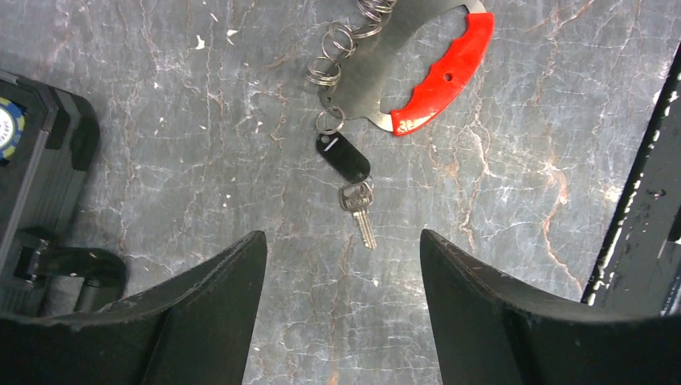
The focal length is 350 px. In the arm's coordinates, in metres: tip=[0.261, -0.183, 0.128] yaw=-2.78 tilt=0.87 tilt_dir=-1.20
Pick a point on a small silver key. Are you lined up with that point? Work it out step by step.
Small silver key: pixel (356, 192)
Going straight down, the gripper lands at: (344, 215)
Gap right in the image ~ 0.009 m
Gap up in the image ~ 0.018 m
Image right, in the arm's axes = (cos(yaw), sin(yaw)) = (cos(-2.78), sin(-2.78)) = (-0.935, -0.354)
Image up, in the arm's axes = (-sin(yaw), cos(yaw)) = (0.354, -0.935)
Move = gap right * image right + gap up * image up = 0.009 * (-0.935, -0.354) + 0.018 * (0.354, -0.935) = (-0.002, -0.020) m
Goal = tip + move = (0.261, -0.183) + (-0.002, -0.020) = (0.259, -0.203) m
Length of the move = sqrt((-0.002)**2 + (-0.020)**2) = 0.02010 m
Lined up (within 0.02 m)? 0.02010 >= 0.02, so no
